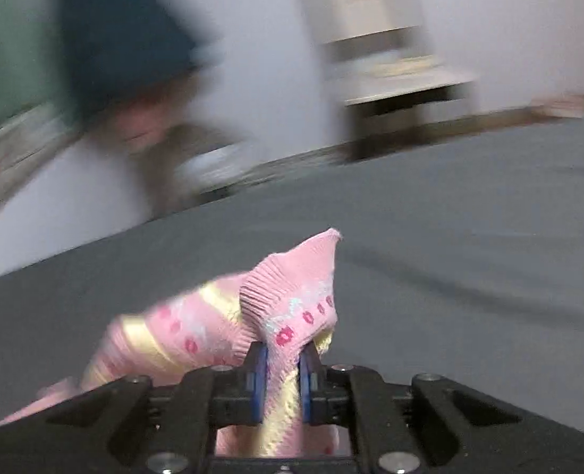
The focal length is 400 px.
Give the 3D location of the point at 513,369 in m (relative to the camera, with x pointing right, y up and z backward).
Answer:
(0.169, -0.098, -0.254)

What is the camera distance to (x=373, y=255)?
0.414 metres

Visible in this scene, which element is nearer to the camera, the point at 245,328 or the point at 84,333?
the point at 245,328

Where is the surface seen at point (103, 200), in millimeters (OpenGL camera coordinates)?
(-619, 126, -1192)

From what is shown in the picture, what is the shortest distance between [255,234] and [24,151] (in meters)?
0.975

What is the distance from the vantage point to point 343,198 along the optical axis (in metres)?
0.527

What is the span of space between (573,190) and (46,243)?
111.8 cm

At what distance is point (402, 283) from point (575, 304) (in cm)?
16.8

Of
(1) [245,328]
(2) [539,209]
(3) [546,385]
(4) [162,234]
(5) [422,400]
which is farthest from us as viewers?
(4) [162,234]

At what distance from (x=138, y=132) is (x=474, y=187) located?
1059 mm

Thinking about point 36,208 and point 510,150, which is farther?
point 36,208

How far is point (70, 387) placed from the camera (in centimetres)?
36.9

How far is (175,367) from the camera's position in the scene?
0.143 metres

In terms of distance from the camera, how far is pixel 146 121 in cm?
116.2

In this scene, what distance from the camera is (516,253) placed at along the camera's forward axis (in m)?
0.350

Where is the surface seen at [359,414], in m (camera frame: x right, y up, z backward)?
(0.014, -0.035, -0.072)

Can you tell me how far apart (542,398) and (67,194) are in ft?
3.890

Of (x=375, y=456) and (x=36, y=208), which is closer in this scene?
(x=375, y=456)

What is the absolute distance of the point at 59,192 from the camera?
0.991m

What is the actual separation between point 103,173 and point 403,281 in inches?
45.76

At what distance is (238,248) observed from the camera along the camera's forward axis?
0.496 m

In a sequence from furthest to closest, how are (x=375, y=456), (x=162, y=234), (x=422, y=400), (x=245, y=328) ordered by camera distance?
(x=162, y=234)
(x=245, y=328)
(x=422, y=400)
(x=375, y=456)

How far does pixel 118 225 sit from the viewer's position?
124.1cm
